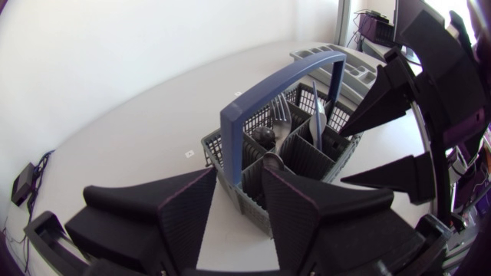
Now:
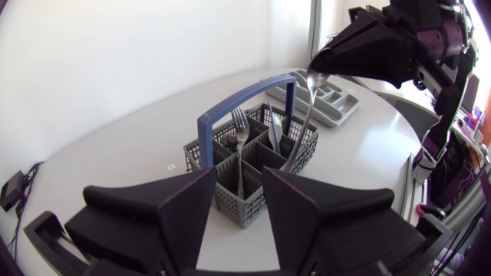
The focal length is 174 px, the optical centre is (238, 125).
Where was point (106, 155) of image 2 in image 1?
[118, 143]
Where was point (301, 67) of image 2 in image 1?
[330, 41]
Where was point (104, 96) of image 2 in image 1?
[115, 79]
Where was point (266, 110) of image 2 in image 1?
[305, 92]
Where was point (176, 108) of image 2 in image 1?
[195, 86]
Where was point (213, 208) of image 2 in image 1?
[239, 210]
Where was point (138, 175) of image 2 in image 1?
[152, 166]
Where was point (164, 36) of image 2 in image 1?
[179, 8]
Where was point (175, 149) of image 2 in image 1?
[194, 134]
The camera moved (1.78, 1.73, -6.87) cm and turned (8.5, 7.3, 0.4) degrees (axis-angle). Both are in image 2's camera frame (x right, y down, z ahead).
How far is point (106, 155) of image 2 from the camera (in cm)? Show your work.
Same point in image 1: (118, 143)
Lens distortion: too large to triangulate
Estimated depth ~ 42.1 cm
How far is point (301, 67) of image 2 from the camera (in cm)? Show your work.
Same point in image 1: (330, 41)
Lens distortion: too large to triangulate
Estimated depth ~ 136.8 cm
